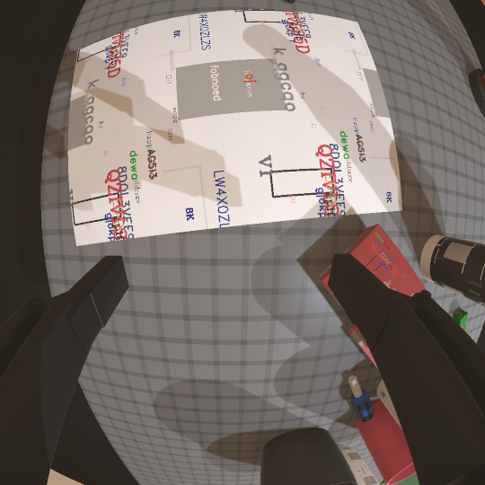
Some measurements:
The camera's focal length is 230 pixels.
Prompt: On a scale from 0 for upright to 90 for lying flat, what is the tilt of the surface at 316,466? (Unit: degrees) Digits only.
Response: 4

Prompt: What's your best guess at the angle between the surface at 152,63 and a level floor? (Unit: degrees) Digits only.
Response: 0

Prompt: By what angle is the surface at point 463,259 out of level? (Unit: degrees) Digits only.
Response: 90

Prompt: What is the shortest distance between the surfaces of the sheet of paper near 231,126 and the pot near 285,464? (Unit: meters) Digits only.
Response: 0.251

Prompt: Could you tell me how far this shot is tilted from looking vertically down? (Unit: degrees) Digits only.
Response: 9

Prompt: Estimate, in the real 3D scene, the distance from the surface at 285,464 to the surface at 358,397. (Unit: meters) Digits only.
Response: 0.111

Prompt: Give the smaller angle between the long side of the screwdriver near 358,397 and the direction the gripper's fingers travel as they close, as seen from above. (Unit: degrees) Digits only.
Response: 60

